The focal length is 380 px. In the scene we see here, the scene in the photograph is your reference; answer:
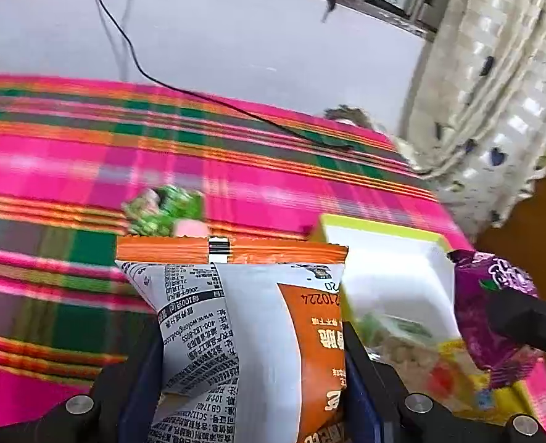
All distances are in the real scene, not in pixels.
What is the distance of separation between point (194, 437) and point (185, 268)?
0.157 ft

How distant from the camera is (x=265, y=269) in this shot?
0.354ft

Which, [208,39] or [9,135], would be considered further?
[208,39]

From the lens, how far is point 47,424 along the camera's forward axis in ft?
0.201

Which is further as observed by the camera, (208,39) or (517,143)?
(517,143)

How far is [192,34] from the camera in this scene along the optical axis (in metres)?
0.694

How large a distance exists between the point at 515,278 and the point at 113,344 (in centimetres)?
23.2

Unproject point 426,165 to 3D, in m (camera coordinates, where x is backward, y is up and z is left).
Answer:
(-0.847, 0.135, -0.367)

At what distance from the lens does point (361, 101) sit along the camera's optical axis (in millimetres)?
842

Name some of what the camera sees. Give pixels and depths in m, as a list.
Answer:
- orange packet (247, 363): 0.091 m

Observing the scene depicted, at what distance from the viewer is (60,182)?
1.032 feet

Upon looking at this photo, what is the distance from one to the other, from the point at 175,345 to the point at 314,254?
5.2 centimetres

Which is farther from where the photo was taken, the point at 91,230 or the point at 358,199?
the point at 358,199

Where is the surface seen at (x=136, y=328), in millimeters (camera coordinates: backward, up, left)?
(-231, -70, 89)

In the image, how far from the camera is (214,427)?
0.277 feet

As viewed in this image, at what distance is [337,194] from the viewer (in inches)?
17.67

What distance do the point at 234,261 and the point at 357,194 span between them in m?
0.376

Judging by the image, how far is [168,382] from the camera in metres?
0.093
